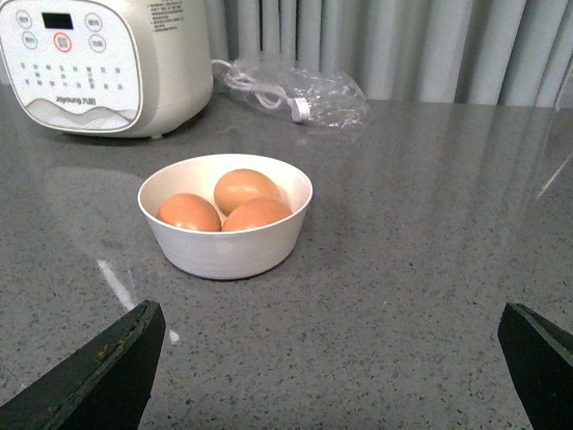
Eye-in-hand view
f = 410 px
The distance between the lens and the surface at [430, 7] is 0.633 m.
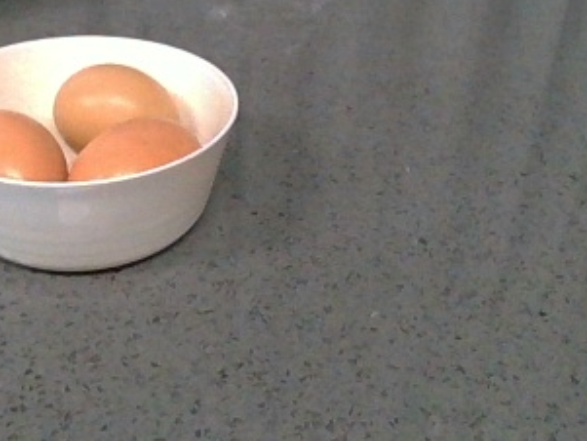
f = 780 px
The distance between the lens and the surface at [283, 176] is 0.334 m.
